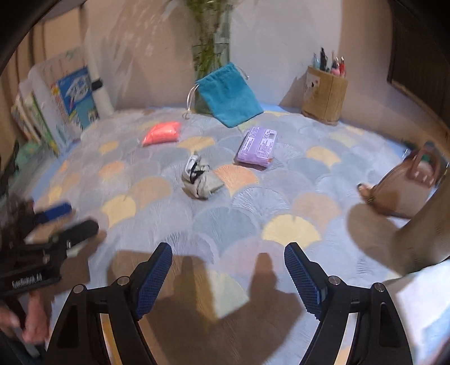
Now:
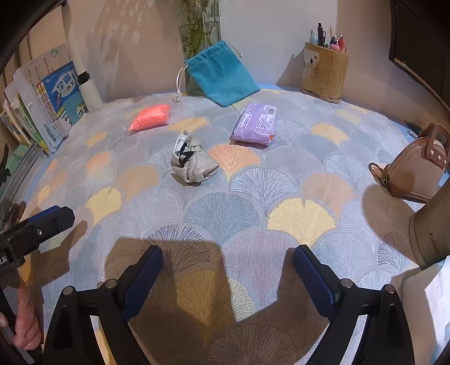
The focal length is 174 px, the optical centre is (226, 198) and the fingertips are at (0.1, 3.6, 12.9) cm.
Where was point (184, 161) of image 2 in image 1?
[194, 178]
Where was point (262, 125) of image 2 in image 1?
[262, 149]
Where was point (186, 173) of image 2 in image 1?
[196, 190]
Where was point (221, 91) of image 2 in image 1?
[227, 112]
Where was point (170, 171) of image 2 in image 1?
[180, 186]
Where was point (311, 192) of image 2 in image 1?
[301, 210]
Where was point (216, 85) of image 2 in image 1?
[223, 105]
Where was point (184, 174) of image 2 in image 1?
[194, 190]
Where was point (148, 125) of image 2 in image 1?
[160, 140]
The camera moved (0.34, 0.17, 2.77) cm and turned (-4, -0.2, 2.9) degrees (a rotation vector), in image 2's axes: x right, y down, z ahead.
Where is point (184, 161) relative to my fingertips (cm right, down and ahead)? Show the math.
In image 1: (194, 178)
Lens distortion: small
Corrected for the turn = (194, 178) rotated by (4, 0.2, -2.9) degrees = (193, 167)
Shift in x = 193 - 184 = 9 px, too small to triangulate
Estimated depth ≈ 14.8 cm
Right of the camera ≈ -3.8 cm
Down from the camera ≈ -3.3 cm
Offset = (right, down, depth) - fingertips = (-3.8, -3.3, 14.8) - (0.1, 3.6, 12.9) = (-3.9, -6.9, 1.9) cm
Between the fingers? no
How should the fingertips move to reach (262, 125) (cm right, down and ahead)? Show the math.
In image 1: (262, 149)
Lens distortion: small
Corrected for the turn = (262, 149) rotated by (4, 0.2, -2.9) degrees = (261, 134)
Shift in y = 134 - 125 = 9 px, too small to triangulate
Estimated depth ≈ 17.0 cm
Right of the camera ≈ 3.8 cm
Down from the camera ≈ -7.7 cm
Offset = (right, down, depth) - fingertips = (3.8, -7.7, 17.0) - (0.1, 3.6, 12.9) = (3.7, -11.3, 4.1) cm
Between the fingers? no
